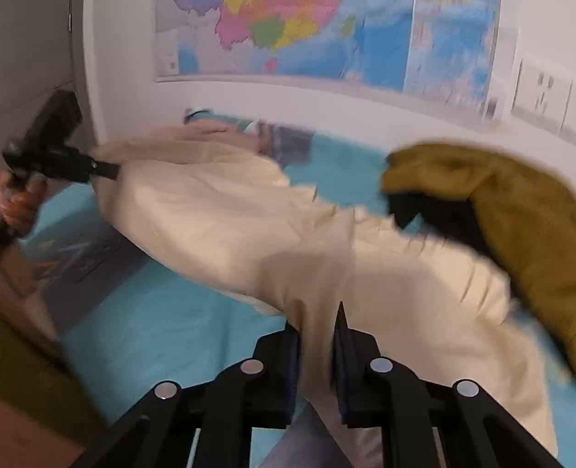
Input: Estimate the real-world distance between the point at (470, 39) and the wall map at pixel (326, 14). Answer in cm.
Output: 25.8 centimetres
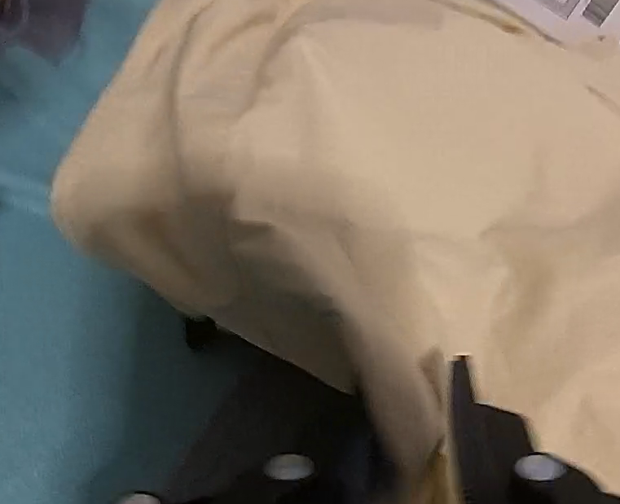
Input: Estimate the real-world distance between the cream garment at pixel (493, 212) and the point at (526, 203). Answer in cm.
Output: 1.5 centimetres
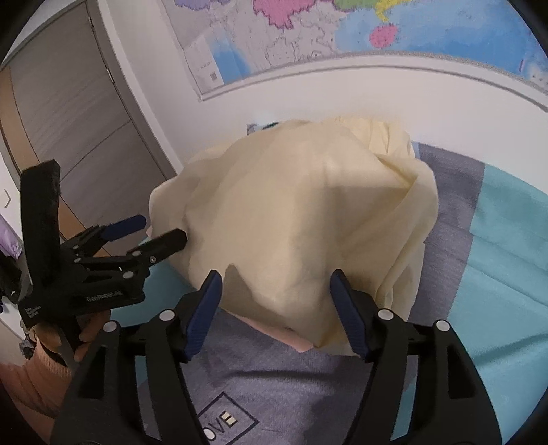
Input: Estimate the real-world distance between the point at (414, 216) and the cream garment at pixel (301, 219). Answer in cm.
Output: 6.6 centimetres
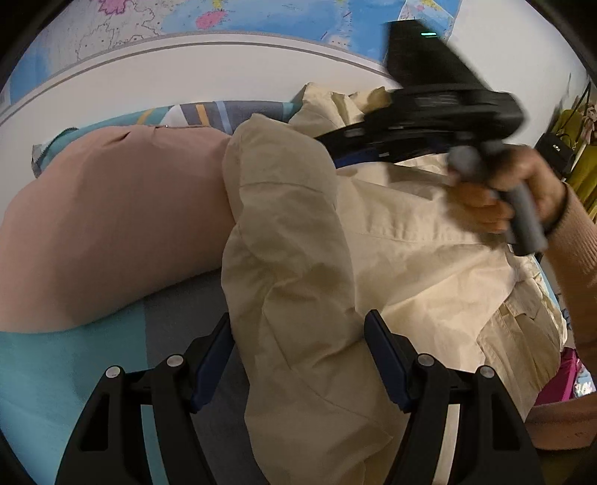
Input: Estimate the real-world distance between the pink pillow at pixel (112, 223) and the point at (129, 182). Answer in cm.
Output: 3.0 centimetres
